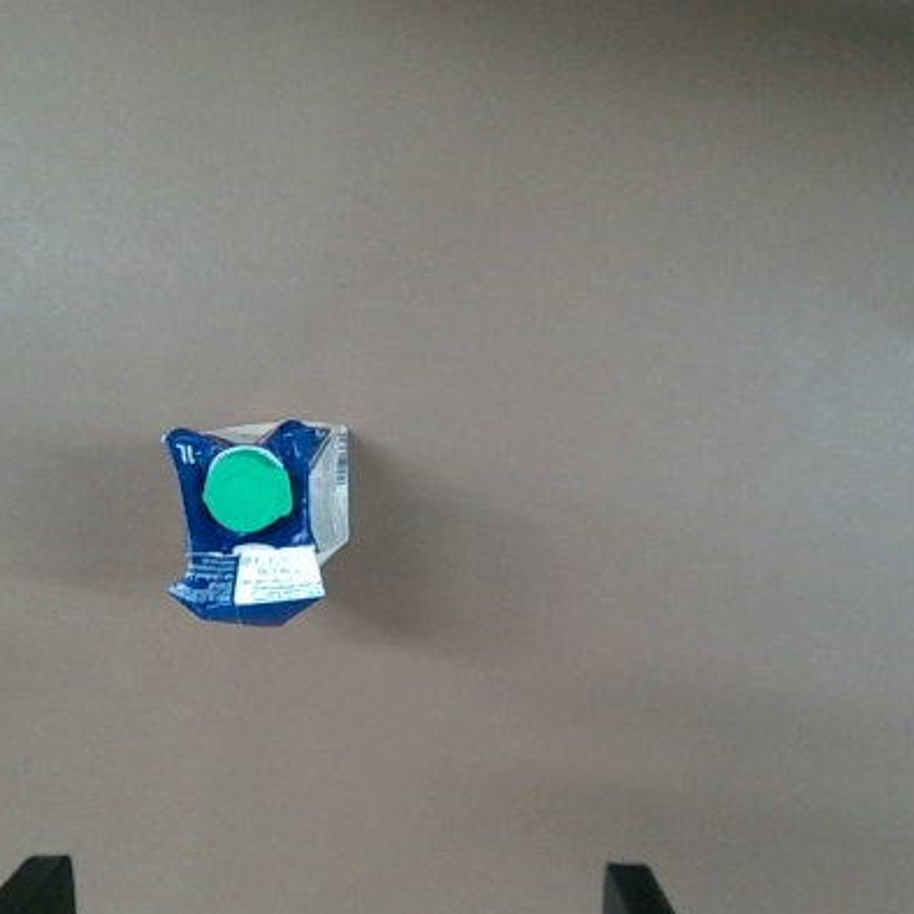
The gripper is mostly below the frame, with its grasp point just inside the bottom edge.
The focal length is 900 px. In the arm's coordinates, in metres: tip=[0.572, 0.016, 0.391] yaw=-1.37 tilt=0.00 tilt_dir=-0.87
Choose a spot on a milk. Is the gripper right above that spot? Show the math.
Milk: at (251, 525)
Spot straight below the gripper: (381, 582)
Offset right in the picture ≈ -0.048 m
Offset up in the picture ≈ 0.052 m
Picture right, in the arm's axes = (cos(yaw), sin(yaw)) = (cos(-1.37), sin(-1.37)) = (0.199, -0.980)
Picture up, in the arm's axes = (-sin(yaw), cos(yaw)) = (0.980, 0.199)
Move = offset right × picture right + offset up × picture up = -0.048 × (0.199, -0.980) + 0.052 × (0.980, 0.199) = (0.041, 0.057) m
Target = tip + move = (0.572, 0.016) + (0.041, 0.057) = (0.613, 0.073) m
Distance to move = √(0.041² + 0.057²) = 0.070 m
Lined up (within 0.02 m)? 0.070 ≥ 0.02, so no
